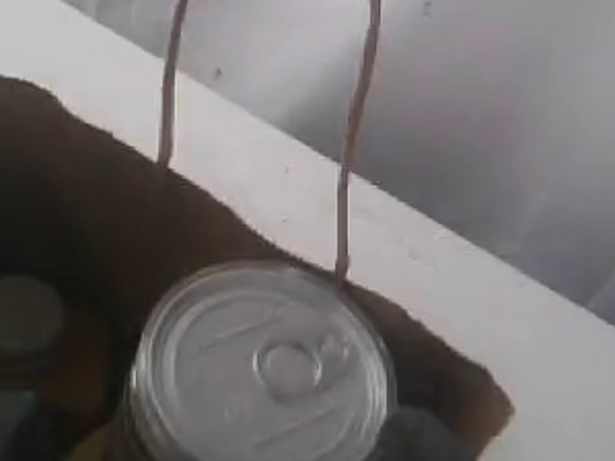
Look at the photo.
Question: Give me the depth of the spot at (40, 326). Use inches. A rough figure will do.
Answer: 16 inches

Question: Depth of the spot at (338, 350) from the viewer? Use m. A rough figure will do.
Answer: 0.29 metres

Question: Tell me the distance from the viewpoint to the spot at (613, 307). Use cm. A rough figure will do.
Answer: 80 centimetres

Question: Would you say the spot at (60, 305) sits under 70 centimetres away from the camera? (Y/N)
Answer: Y

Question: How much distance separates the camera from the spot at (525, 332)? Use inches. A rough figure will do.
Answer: 27 inches

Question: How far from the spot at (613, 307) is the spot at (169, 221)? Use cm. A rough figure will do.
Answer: 53 centimetres

